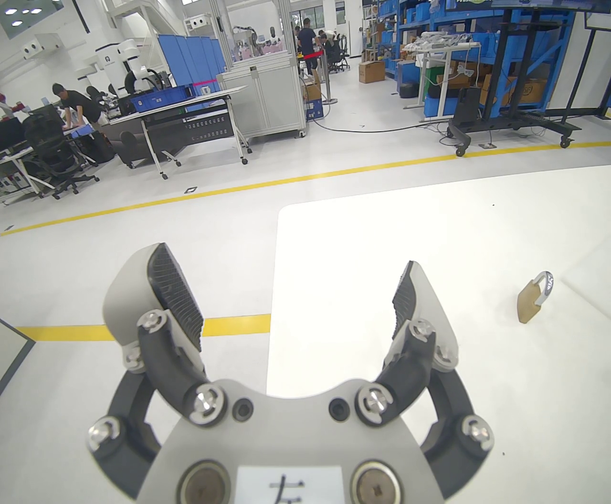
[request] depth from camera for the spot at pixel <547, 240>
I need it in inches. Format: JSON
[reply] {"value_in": 13.2}
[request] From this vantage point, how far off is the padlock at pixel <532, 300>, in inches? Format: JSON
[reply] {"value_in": 9.7}
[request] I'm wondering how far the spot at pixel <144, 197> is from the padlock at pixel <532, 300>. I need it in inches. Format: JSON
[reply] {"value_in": 126.1}
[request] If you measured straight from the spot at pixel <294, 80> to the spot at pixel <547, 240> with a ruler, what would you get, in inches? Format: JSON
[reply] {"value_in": 123.4}
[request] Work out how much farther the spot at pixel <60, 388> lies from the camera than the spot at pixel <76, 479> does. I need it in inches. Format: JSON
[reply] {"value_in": 10.9}
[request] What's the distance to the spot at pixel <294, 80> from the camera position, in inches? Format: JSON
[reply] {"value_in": 105.2}
